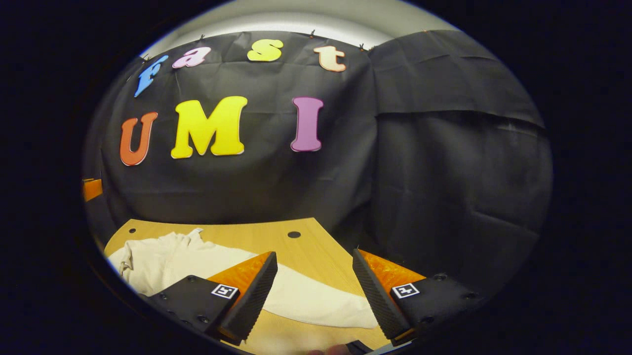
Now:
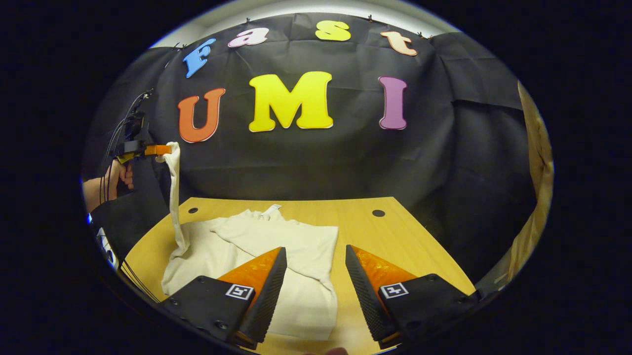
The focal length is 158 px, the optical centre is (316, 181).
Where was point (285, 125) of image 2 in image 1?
[201, 152]
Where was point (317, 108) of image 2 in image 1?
[230, 135]
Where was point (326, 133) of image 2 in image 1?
[238, 158]
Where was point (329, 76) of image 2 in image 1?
[244, 100]
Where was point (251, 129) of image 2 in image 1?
[172, 155]
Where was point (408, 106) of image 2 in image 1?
[325, 125]
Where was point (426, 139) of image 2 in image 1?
[345, 157]
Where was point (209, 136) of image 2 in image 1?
[141, 160]
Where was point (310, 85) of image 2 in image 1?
[226, 111]
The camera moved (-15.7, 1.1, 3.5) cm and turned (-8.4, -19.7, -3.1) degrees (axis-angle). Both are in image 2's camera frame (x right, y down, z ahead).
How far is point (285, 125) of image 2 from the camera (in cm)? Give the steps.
In image 1: (201, 152)
Lens distortion: too large to triangulate
Estimated depth ≈ 63.9 cm
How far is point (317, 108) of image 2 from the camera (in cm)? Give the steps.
In image 1: (230, 135)
Lens distortion: too large to triangulate
Estimated depth ≈ 61.9 cm
